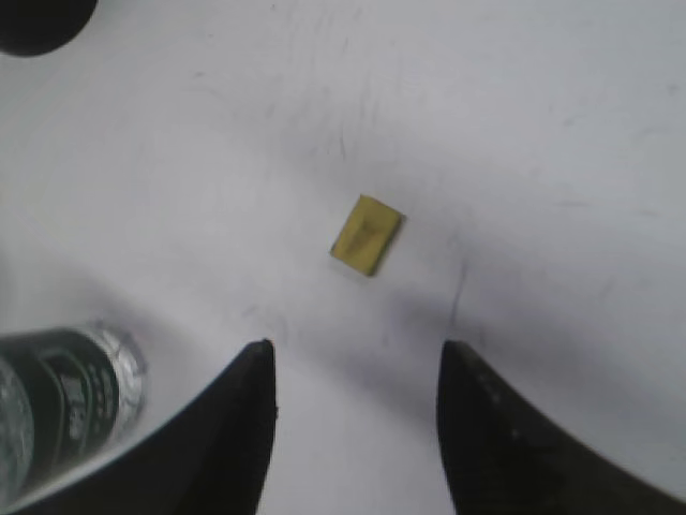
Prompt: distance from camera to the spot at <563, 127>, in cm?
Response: Around 24.3 cm

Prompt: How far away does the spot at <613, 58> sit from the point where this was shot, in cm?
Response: Around 24.4 cm

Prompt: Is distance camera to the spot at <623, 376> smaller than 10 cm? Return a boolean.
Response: False

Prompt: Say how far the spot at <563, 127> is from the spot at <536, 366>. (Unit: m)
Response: Around 0.109 m

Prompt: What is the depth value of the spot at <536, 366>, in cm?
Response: Around 23.4 cm

